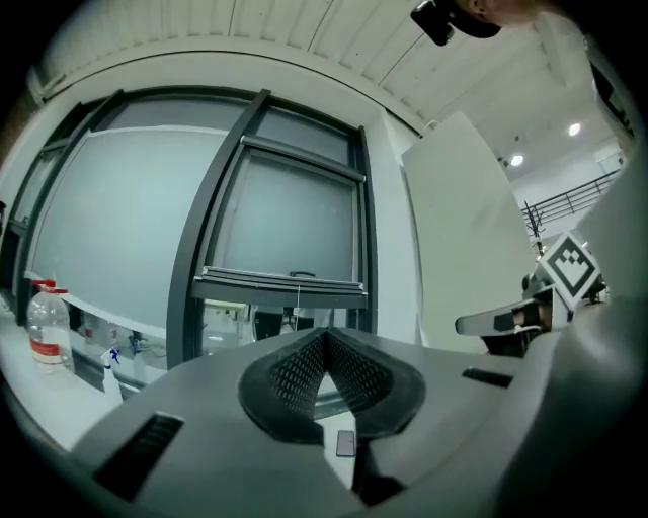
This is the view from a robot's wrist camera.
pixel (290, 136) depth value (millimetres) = 997
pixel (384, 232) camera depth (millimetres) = 857
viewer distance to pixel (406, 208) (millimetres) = 714
